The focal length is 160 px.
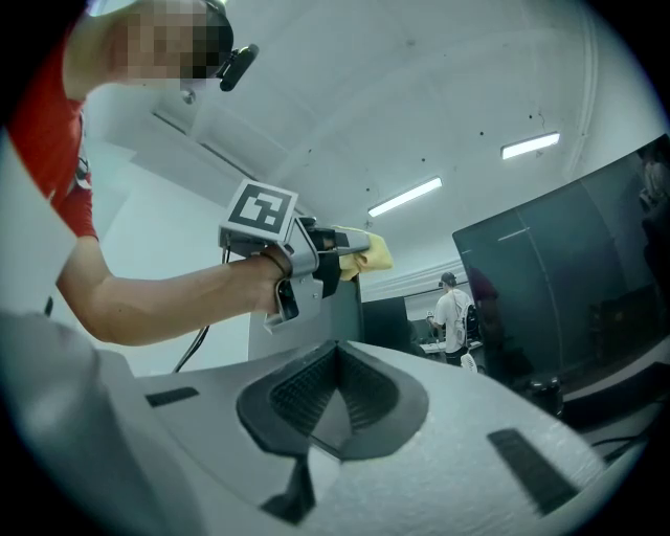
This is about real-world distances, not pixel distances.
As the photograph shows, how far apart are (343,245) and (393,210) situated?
3.365m

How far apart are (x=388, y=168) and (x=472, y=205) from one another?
6.710 feet

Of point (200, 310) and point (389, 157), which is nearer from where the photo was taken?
point (200, 310)

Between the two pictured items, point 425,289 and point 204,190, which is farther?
point 425,289

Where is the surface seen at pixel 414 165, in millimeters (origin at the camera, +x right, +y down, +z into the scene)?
(1291, -1624, 2254)

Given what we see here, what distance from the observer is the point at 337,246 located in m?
0.200

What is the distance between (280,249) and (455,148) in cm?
313.7

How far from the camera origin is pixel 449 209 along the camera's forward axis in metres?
2.874

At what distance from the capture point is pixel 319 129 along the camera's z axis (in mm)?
1827

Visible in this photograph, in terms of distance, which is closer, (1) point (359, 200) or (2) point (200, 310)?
(2) point (200, 310)

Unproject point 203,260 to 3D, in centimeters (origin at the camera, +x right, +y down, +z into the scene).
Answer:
(-148.6, -2.7, 145.1)

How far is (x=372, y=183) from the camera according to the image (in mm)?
2661

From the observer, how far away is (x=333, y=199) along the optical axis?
118.87 inches

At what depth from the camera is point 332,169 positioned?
242.6 cm

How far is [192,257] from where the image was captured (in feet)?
4.441

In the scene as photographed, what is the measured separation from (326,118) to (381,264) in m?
2.469

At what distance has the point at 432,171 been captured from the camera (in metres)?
2.269
